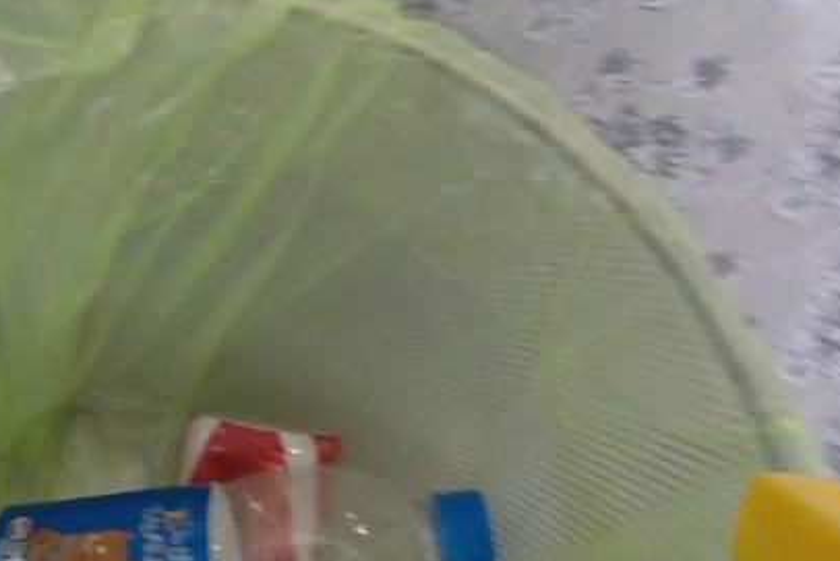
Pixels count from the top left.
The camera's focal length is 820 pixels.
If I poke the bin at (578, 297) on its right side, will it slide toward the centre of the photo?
Yes

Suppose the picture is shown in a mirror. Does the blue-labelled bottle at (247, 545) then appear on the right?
Yes

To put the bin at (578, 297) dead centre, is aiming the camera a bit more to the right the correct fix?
Yes

